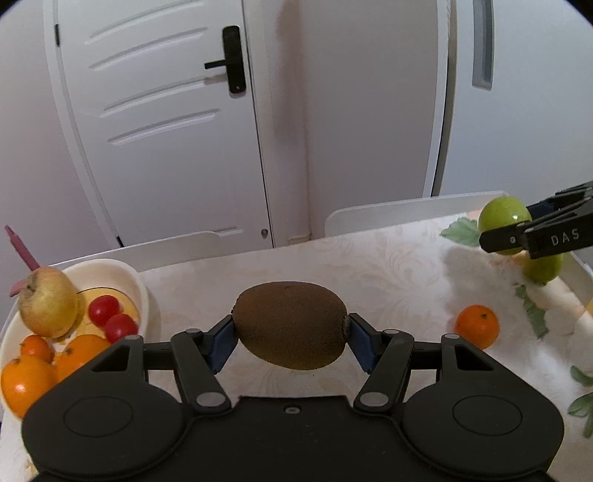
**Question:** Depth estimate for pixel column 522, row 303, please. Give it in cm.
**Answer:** Somewhere near 20.7 centimeters.

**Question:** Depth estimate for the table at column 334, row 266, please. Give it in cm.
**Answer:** Somewhere near 26.9 centimeters.

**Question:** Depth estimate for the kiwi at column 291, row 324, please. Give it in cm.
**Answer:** Somewhere near 12.4 centimeters.

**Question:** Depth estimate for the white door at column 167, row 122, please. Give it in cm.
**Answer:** Somewhere near 90.2 centimeters.

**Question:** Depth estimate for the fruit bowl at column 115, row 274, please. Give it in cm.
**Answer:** Somewhere near 24.3 centimeters.

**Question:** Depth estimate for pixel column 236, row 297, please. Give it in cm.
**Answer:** Somewhere near 24.7 centimeters.

